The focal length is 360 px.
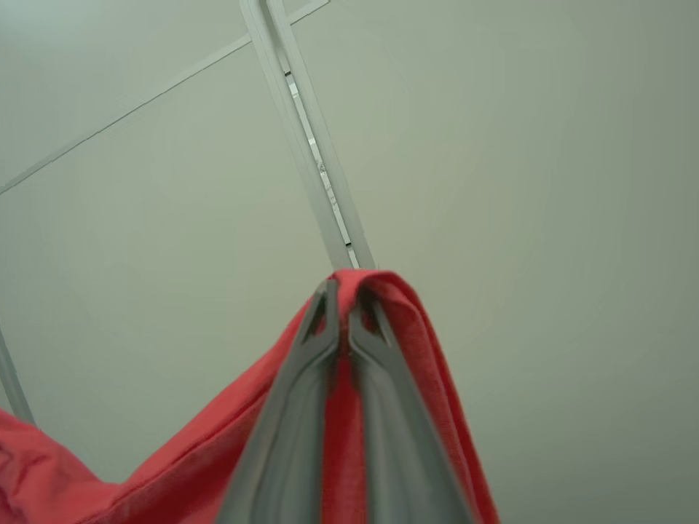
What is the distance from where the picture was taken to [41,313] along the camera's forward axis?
2.818ft

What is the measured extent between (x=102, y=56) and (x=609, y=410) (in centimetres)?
122.9

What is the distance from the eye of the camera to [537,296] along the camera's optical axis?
64.8 centimetres

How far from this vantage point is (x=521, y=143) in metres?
0.628

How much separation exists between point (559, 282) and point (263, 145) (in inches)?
23.54

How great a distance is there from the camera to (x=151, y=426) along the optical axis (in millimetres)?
826

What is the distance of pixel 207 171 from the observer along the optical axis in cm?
72.4

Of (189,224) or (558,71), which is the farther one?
(189,224)

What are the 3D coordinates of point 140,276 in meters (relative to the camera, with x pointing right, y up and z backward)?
(-0.474, -0.033, -0.786)

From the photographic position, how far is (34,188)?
0.823m

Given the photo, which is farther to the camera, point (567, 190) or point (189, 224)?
point (189, 224)

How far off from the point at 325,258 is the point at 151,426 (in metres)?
0.598

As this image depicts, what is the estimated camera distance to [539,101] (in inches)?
24.19

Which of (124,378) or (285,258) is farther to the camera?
(124,378)

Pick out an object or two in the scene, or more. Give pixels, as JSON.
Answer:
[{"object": "garment", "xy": [403, 314]}]

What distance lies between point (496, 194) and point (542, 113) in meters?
0.151

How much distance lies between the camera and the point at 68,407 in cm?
87.5

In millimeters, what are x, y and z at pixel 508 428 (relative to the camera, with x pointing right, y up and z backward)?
(292, -307, -673)
